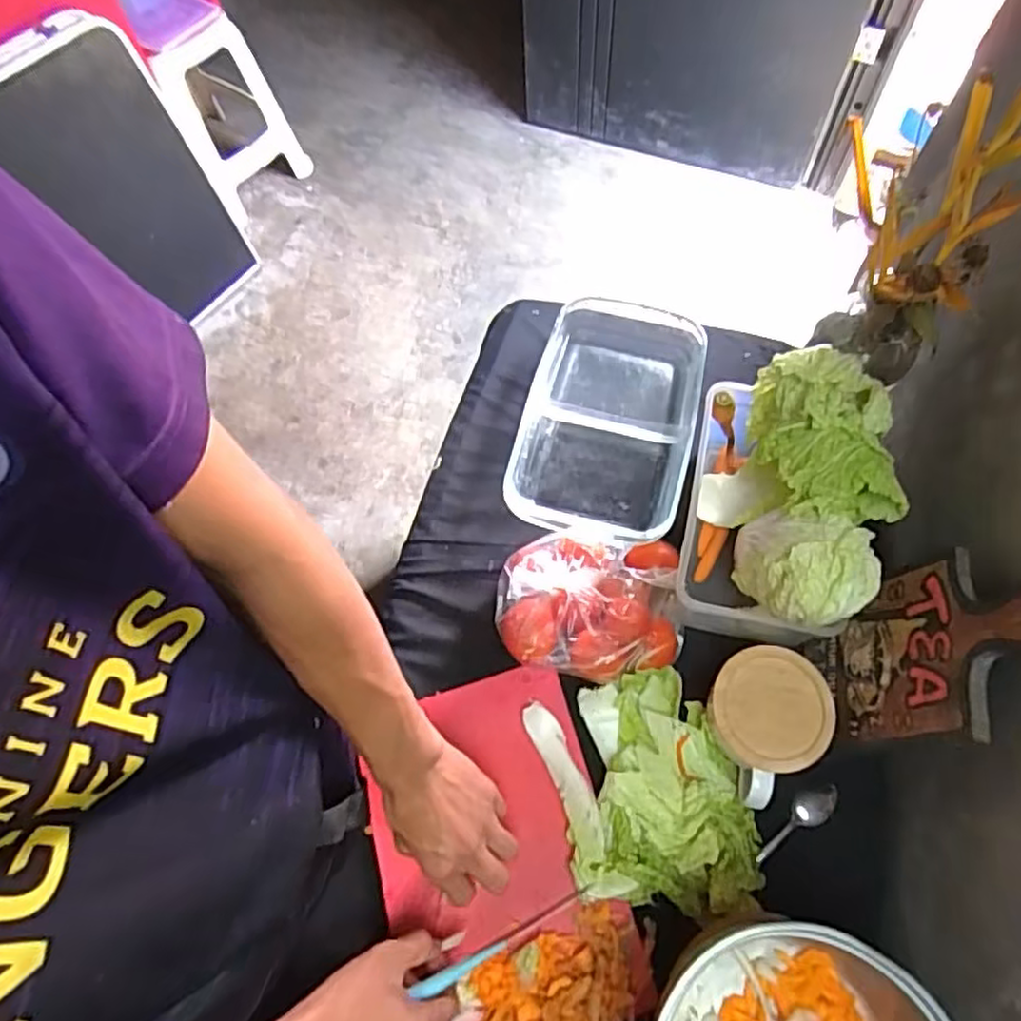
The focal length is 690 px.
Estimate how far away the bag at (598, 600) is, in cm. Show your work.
Endpoints: (495, 625), (676, 625)
Real span ≈ 16.6 cm
Span in the image = 676 - 495 = 181 px
Distance from the camera = focal length × real span / span in the image = 690 × 16.6 / 181 = 63.3 cm
